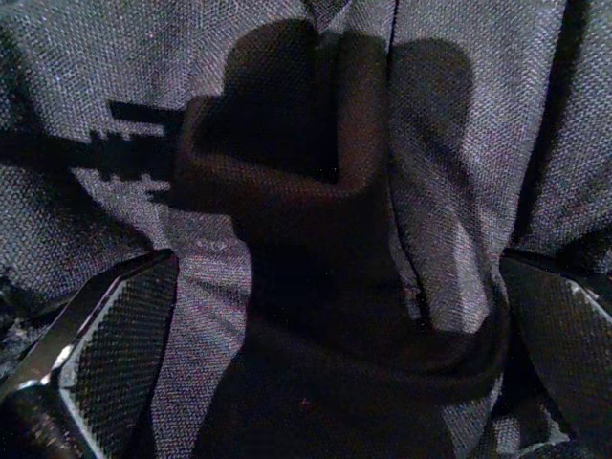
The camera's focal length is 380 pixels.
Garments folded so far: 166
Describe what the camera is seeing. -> The view is a dim close-up of grey, woven-looking cloth with folds running through it. Dark shapes that look like shadows fall across the middle and the left side. Worn black gripper fingers with ridged surfaces reach in from the lower left and lower right.
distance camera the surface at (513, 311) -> 9.4 cm
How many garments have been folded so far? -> 166 garments
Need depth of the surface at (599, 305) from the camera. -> 7.4 cm
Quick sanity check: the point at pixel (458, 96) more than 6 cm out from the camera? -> Yes
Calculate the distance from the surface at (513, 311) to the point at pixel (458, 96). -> 5.5 cm
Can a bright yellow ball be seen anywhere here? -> No, there is no bright yellow ball in view.
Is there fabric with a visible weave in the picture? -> Yes, there is woven fabric with a visible texture.
